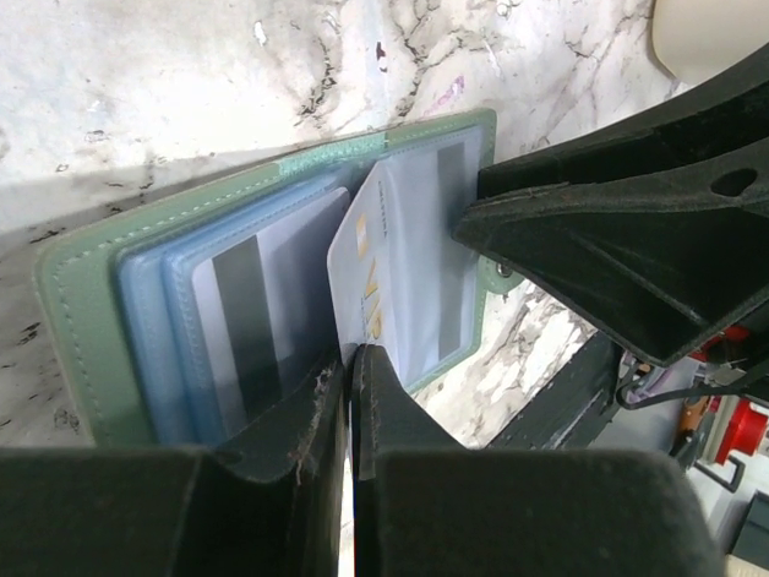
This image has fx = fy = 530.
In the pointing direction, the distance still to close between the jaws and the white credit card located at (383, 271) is 3 cm.
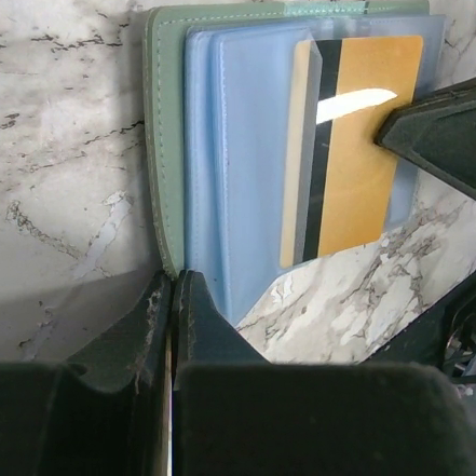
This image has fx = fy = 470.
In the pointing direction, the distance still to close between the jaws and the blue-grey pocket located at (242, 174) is 2 cm.
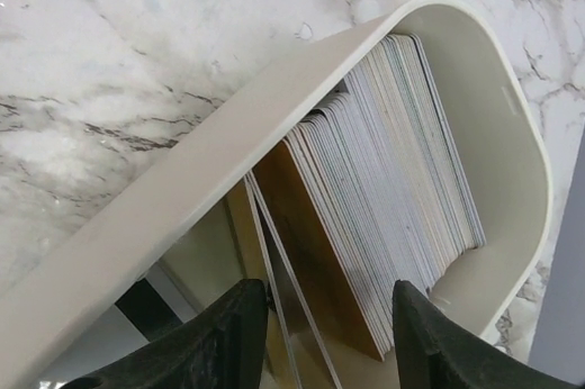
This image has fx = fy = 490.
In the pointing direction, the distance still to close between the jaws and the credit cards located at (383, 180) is 4 cm.
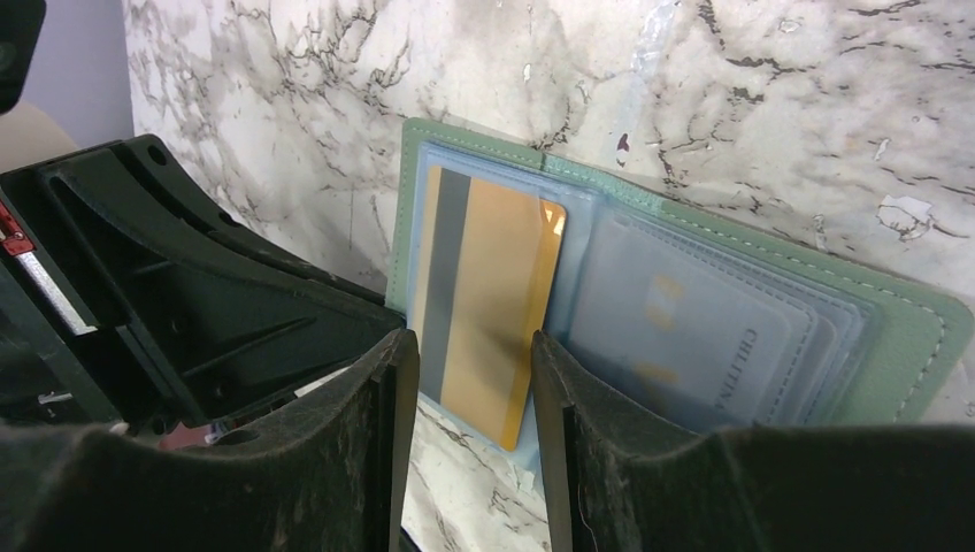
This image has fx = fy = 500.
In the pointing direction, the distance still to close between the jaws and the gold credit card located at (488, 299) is 2 cm.
